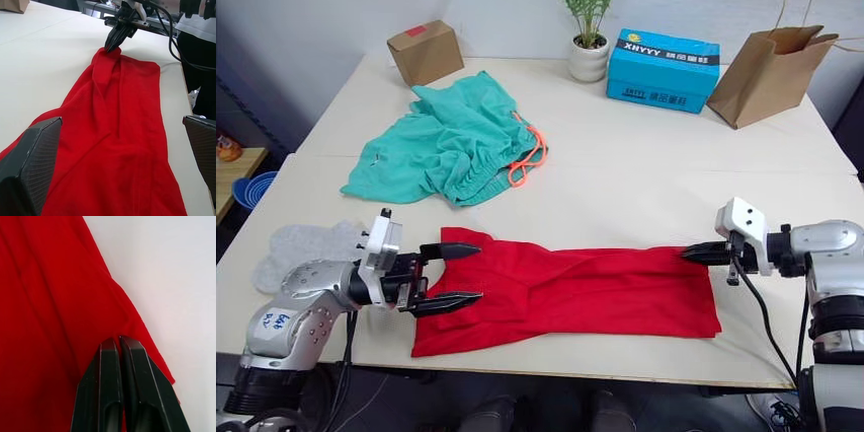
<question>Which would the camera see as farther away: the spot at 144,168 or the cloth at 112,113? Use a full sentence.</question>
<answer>Checking the spot at 144,168 against the cloth at 112,113, the farther from the camera turns out to be the cloth at 112,113.</answer>
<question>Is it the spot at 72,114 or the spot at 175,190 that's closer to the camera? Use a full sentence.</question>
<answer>Weighing the spot at 72,114 against the spot at 175,190 for camera distance, the nearer is the spot at 175,190.</answer>
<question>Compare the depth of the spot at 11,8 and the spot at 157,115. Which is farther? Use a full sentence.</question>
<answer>Of the spot at 11,8 and the spot at 157,115, the one farther from the camera is the spot at 11,8.</answer>
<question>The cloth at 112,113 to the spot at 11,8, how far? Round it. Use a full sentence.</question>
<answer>The straight-line distance between the cloth at 112,113 and the spot at 11,8 is 22 inches.</answer>
